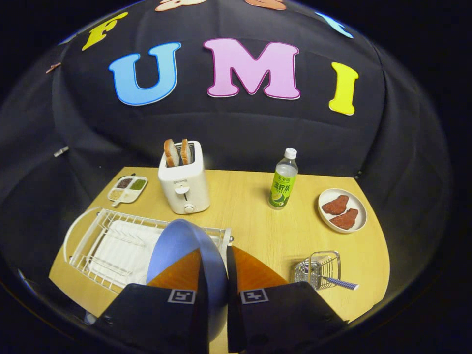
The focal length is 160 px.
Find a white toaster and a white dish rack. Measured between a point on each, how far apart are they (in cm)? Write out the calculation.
White toaster: pixel (183, 180), depth: about 38.0 cm
White dish rack: pixel (111, 256), depth: about 33.1 cm
Offset across the image: about 32.7 cm
Depth offset = 38.0 - 33.1 = 4.9 cm
Total distance = sqrt(offset across the image^2 + depth offset^2) = sqrt(32.7^2 + 4.9^2) = 33.1 cm
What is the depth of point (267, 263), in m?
0.335
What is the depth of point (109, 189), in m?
0.575
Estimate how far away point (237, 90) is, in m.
0.468
